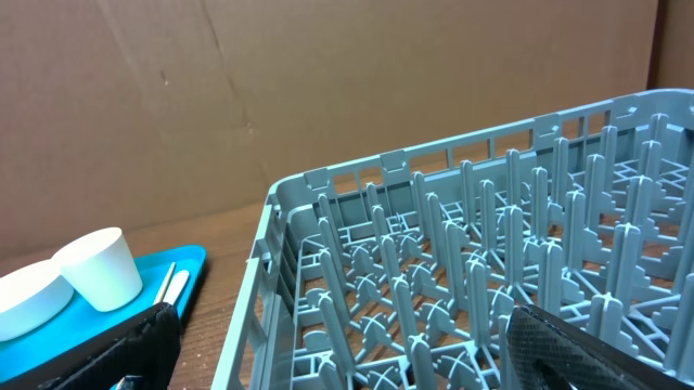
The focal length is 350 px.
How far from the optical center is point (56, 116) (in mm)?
567

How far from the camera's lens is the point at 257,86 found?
55.8cm

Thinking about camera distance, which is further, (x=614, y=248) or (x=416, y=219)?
(x=416, y=219)

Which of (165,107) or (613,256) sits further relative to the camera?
(165,107)

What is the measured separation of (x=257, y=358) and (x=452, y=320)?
153 mm

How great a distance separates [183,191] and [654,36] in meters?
0.82

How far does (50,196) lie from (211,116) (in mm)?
344

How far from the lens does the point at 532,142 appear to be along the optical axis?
42.5 centimetres

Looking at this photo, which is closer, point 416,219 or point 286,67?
point 416,219

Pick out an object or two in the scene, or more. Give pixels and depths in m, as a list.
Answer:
- cup (101, 267): 0.400 m

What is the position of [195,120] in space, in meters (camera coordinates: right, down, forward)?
(-0.244, -0.120, 0.578)

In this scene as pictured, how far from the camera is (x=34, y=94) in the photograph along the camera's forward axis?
0.55 m

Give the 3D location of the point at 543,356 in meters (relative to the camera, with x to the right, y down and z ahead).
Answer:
(0.046, 0.037, 0.080)

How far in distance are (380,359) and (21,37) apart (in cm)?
66.3

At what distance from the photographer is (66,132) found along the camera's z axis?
1.900 ft

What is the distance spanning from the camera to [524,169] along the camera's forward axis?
0.43m

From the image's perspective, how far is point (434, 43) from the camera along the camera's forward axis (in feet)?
1.77

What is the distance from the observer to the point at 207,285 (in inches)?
17.52
